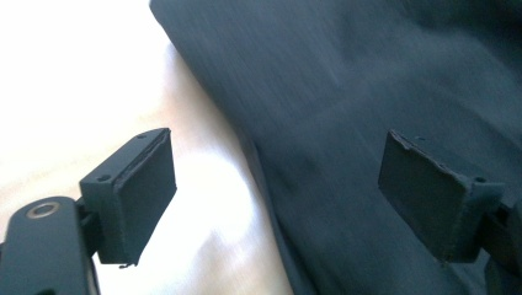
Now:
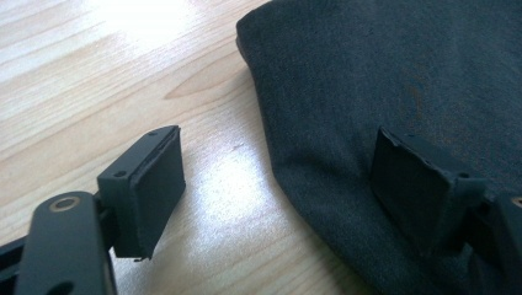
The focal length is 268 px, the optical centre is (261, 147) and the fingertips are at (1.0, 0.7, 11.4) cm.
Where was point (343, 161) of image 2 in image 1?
[220, 76]
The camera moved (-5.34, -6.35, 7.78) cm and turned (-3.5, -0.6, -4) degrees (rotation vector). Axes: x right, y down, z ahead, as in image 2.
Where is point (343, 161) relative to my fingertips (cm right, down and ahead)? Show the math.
In image 1: (220, 76)
Lens distortion: small
Corrected for the turn = (220, 76) rotated by (3.5, 0.6, 4) degrees = (228, 56)
Disparity in x = 228 - 343 = -115 px
Pixels from centre = 228 - 261 = -33 px
Depth = (focal length * move right - pixels from centre * move ahead) / disparity = (268 * (-5.34) - (-33) * 7.78) / (-115) = (-1431.12 - (-256.74)) / (-115) = -1174.38 / (-115) = 10.2 cm
Right of the camera = (x - centre x) * depth / focal length = (343 - 261) * 10.2 / 268 = 3.1 cm
Down from the camera = (y - centre y) * depth / focal length = (161 - 147) * 10.2 / 268 = 0.5 cm
Offset = (right, down, depth) - fingertips = (3.1, 0.5, 10.2) - (1.0, 0.7, 11.4) = (2.1, -0.2, -1.2) cm
Between the fingers? maybe
